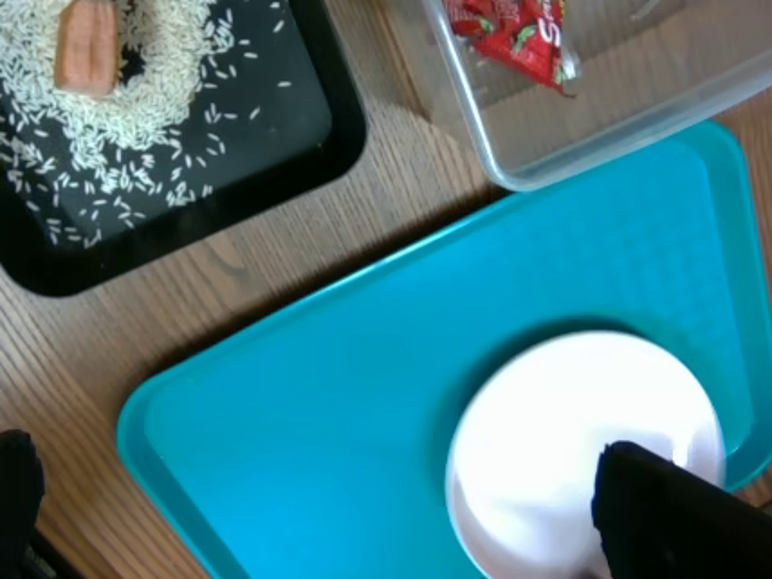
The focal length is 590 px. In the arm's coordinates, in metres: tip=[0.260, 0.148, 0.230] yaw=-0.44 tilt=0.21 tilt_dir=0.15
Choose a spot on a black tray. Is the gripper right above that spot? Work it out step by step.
Black tray: pixel (271, 170)
Going straight down, the gripper lands at: (243, 173)
Offset right in the image ≈ 0.015 m
Offset up in the image ≈ 0.001 m
Image right, in the arm's axes = (cos(yaw), sin(yaw)) = (cos(-0.44), sin(-0.44)) = (0.905, -0.426)
Image up, in the arm's axes = (-sin(yaw), cos(yaw)) = (0.426, 0.905)
Move = offset right × image right + offset up × image up = 0.015 × (0.905, -0.426) + 0.001 × (0.426, 0.905) = (0.014, -0.005) m
New position = tip + move = (0.260, 0.148) + (0.014, -0.005) = (0.274, 0.143) m
Length of the move = √(0.014² + (-0.005)²) = 0.015 m
Lined up (within 0.02 m)? 0.015 < 0.02, so yes
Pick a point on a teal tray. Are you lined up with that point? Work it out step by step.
Teal tray: pixel (284, 437)
Going straight down, the gripper lands at: (243, 173)
Offset right in the image ≈ 0.021 m
Offset up in the image ≈ -0.173 m
Image right, in the arm's axes = (cos(yaw), sin(yaw)) = (cos(-0.44), sin(-0.44)) = (0.905, -0.426)
Image up, in the arm's axes = (-sin(yaw), cos(yaw)) = (0.426, 0.905)
Move = offset right × image right + offset up × image up = 0.021 × (0.905, -0.426) + (-0.173) × (0.426, 0.905) = (-0.055, -0.166) m
New position = tip + move = (0.260, 0.148) + (-0.055, -0.166) = (0.205, -0.018) m
Length of the move = √((-0.055)² + (-0.166)²) = 0.175 m
Lined up (within 0.02 m)? 0.175 ≥ 0.02, so no
